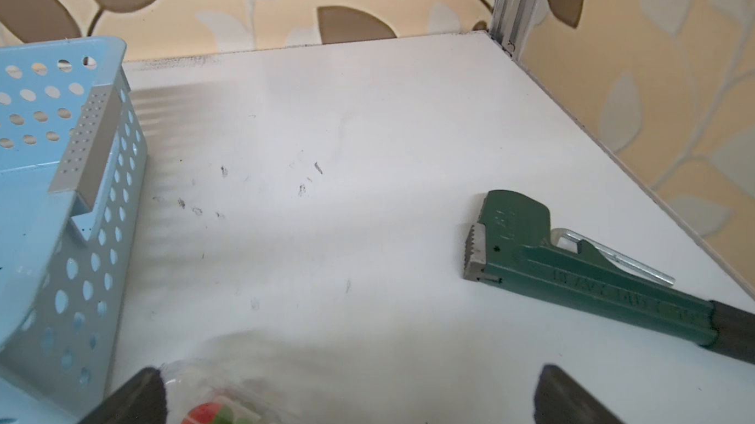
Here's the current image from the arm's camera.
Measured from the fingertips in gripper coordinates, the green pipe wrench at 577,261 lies 13cm right, 4cm down and 10cm forward.
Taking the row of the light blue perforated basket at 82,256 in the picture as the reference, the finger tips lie below it.
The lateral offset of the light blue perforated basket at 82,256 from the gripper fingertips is 11cm left.
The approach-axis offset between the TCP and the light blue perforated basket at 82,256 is 7cm.
